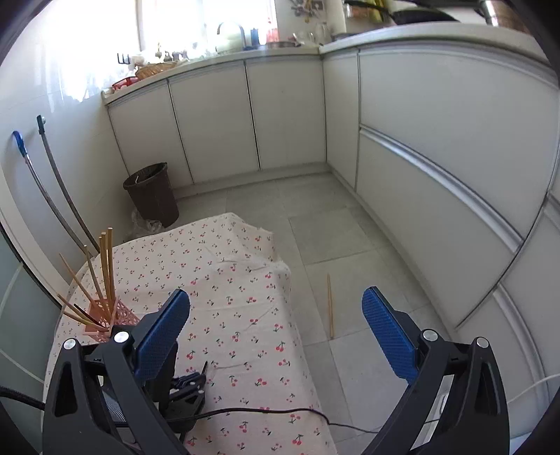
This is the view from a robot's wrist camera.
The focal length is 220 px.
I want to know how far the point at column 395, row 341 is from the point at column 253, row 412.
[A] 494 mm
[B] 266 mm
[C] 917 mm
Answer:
[B] 266 mm
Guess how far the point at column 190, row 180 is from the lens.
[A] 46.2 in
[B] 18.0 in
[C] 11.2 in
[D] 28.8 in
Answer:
[A] 46.2 in
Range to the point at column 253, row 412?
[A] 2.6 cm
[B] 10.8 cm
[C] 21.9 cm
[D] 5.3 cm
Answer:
[C] 21.9 cm
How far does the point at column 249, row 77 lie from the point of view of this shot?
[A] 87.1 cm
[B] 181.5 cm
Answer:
[A] 87.1 cm
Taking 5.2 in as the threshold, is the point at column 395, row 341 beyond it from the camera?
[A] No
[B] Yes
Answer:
[A] No
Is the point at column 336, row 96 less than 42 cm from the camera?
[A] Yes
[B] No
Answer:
[B] No
